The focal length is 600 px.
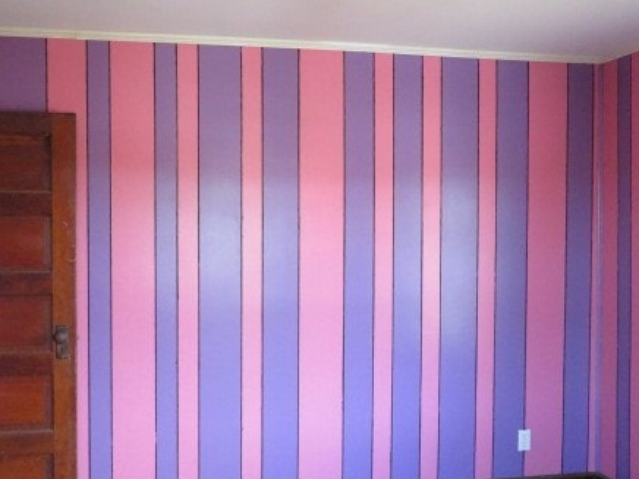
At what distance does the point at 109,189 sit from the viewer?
2.75 metres

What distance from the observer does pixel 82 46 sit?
2709 millimetres

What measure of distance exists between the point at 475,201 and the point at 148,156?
5.29ft

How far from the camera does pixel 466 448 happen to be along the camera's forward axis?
10.1ft

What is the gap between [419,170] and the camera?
9.83ft

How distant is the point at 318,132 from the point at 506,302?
1283mm

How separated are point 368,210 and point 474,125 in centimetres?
69

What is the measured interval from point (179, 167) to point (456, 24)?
1.39 meters

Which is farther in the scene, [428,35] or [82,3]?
[428,35]

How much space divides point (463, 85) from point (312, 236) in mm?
1076

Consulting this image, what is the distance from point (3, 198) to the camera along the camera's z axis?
2.57 m

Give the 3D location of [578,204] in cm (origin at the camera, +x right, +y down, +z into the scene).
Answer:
(134, -18, 315)

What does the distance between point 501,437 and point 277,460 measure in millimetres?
1156

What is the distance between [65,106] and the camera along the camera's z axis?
2713mm

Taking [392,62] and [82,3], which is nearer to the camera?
[82,3]

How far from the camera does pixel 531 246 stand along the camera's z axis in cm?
311

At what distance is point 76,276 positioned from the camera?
270 centimetres

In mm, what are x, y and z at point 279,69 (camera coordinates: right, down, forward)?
(-192, -810, 2863)

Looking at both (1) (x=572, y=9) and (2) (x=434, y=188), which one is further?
(2) (x=434, y=188)

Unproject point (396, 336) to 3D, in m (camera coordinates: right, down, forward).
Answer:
(0.38, 0.48, 2.99)

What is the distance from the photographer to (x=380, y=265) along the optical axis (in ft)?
9.74
